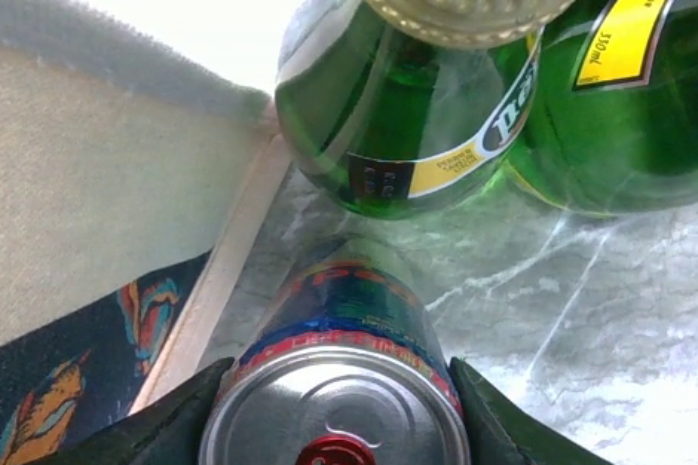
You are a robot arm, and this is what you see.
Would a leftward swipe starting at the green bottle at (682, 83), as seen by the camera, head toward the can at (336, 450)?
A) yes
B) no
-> A
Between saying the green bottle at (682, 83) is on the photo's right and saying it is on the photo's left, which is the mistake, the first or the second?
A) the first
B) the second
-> B
